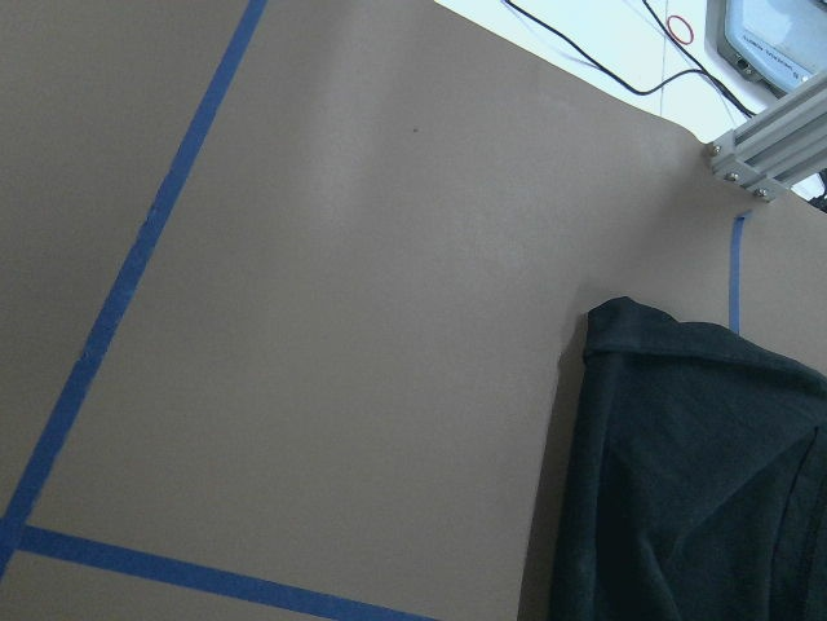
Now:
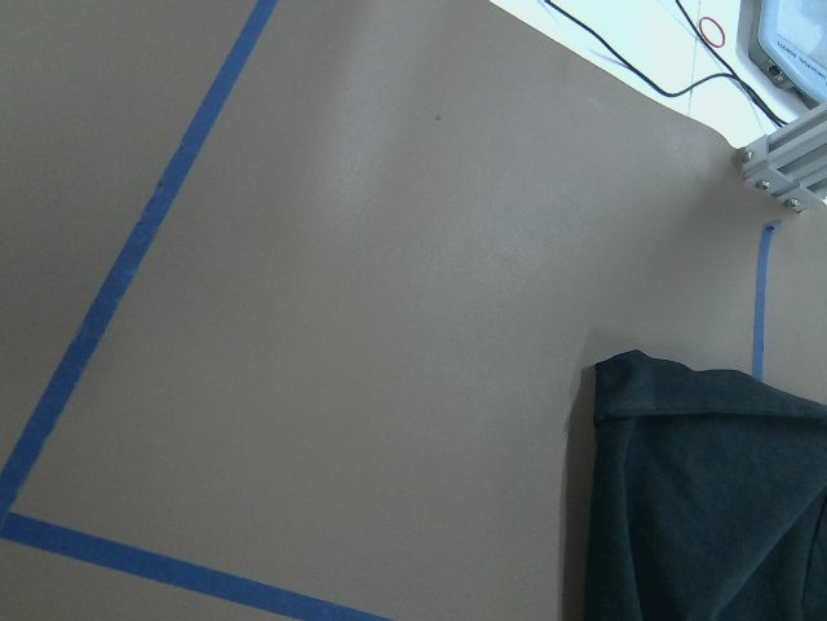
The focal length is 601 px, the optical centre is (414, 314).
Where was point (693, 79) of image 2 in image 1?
[663, 76]
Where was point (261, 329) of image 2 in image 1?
[256, 340]
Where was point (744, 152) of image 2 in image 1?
[713, 146]
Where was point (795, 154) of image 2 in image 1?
[761, 146]
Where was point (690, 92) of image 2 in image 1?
[661, 89]
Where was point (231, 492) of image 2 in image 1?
[235, 496]
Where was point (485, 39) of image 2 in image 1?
[457, 51]
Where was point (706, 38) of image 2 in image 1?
[674, 35]
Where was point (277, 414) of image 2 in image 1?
[275, 421]
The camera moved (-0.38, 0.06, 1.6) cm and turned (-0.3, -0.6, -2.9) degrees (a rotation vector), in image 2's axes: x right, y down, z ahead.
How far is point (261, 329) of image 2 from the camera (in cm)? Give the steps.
Match in image 1: (256, 340)
Lens distortion: small
With the camera's turn undone = (256, 340) rotated by (0.3, 0.6, 2.9) degrees = (262, 329)
Parallax in x = 262 − 261 = 1 px, too small to triangulate
Estimated depth ≈ 29.7 cm
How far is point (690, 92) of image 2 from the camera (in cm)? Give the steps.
Match in image 1: (661, 89)
Lens distortion: small
With the camera's turn undone = (661, 89) rotated by (0.3, 0.6, 2.9) degrees = (680, 97)
Parallax in x = 680 − 690 = -10 px
Pixels from centre = 680 − 414 = 266 px
Depth = (focal length × move right − pixels from centre × move ahead) / parallax = (601 × (-0.38) − 266 × 1.6) / (-10) = (-228.38 − 425.6) / (-10) = -653.98 / (-10) = 65.4 cm
